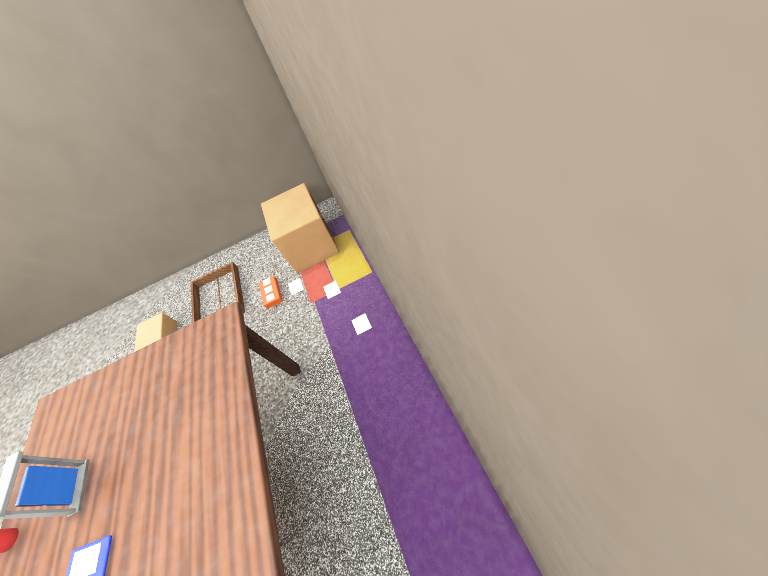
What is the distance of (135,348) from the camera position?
7.539 ft

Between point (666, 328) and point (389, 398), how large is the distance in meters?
1.797

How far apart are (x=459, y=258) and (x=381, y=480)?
162.1 cm

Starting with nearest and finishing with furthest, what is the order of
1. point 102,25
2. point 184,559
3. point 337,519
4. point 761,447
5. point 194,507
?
point 761,447, point 184,559, point 194,507, point 337,519, point 102,25

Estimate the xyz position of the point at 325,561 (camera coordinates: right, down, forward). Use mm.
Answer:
(-280, 1309, 1464)

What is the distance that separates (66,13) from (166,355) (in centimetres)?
188.1

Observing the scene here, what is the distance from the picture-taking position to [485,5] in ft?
0.466

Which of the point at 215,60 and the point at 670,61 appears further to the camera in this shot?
the point at 215,60

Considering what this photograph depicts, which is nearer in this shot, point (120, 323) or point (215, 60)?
point (215, 60)

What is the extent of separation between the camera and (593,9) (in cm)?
10.1

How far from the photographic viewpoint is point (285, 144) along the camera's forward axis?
2.494m

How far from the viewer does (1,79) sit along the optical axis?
1674 mm

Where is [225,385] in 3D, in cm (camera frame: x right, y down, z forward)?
(-64.0, 39.4, 123.6)

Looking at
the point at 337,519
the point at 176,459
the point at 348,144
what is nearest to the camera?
the point at 348,144

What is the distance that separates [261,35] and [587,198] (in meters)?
2.219

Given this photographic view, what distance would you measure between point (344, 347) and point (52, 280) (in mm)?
2568

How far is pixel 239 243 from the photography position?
116.34 inches

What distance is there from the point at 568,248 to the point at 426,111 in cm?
16.2

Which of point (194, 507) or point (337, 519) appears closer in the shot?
point (194, 507)

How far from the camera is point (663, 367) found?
0.476ft

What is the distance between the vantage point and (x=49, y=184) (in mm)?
2080

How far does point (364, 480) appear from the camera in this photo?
1.612m

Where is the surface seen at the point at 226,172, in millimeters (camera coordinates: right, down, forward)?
(-1271, -932, 2470)
